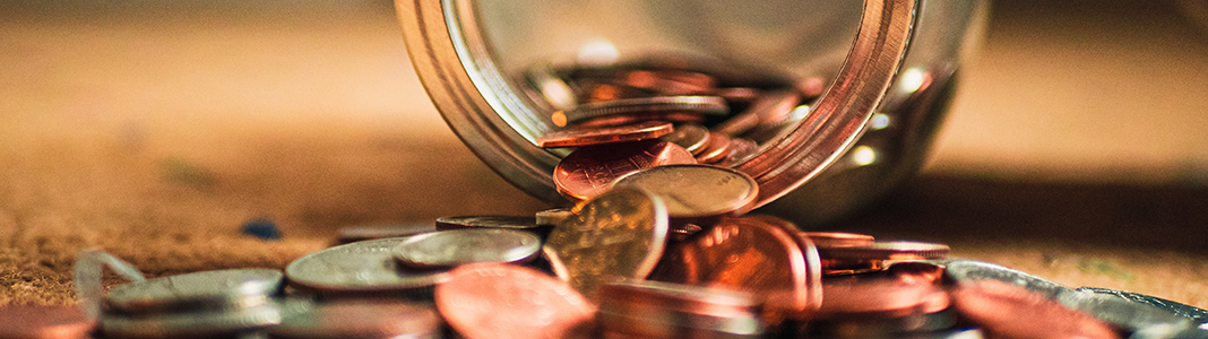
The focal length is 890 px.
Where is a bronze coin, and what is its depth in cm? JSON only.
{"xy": [745, 263], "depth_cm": 11.6}
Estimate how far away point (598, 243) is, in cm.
12.1
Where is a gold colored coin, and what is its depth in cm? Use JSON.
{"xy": [609, 238], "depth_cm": 12.0}
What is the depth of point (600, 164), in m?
0.147
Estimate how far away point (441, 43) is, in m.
0.152
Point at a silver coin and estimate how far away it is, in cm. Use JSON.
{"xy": [197, 290], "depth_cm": 10.6}
